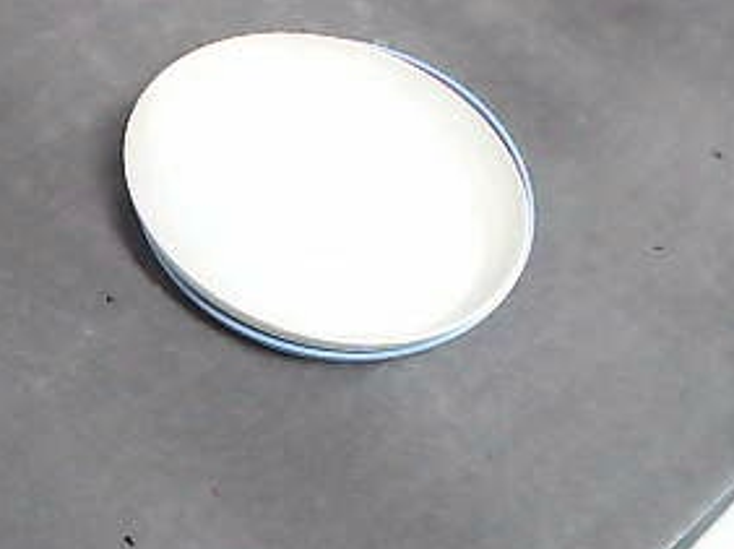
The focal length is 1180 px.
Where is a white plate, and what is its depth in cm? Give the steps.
Pixel: (324, 188)
Edges: (123, 173), (534, 224)
Size in the image = sqrt((534 - 123)**2 + (224 - 173)**2) = 414 px
Actual size ~ 20.2 cm
Distance from the camera = focal length * actual size / size in the image = 1180 * 20.2 / 414 = 57.6 cm
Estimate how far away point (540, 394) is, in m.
0.560
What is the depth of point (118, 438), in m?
0.520
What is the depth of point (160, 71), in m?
0.640
